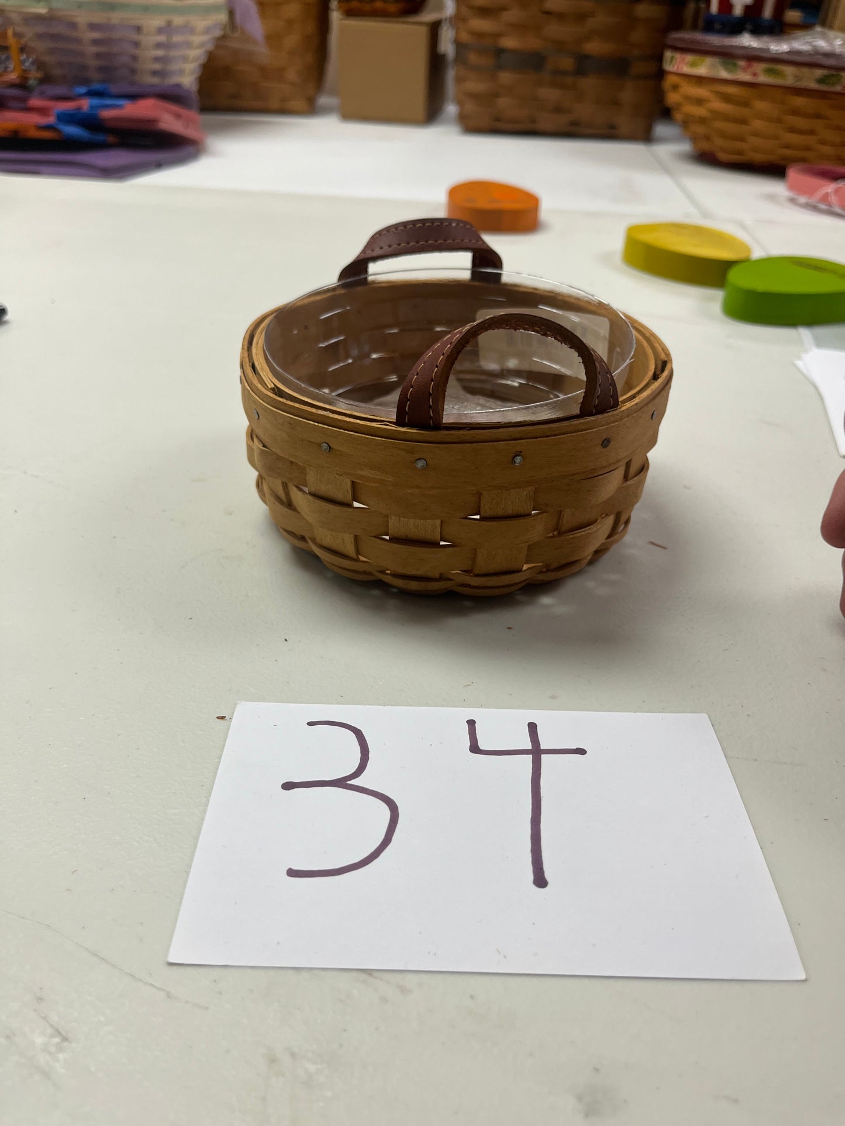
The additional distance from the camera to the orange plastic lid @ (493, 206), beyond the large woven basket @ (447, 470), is 0.442 meters.
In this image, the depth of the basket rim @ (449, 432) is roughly 0.509 meters.
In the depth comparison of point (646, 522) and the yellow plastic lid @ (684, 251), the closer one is point (646, 522).
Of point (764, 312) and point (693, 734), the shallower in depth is point (693, 734).
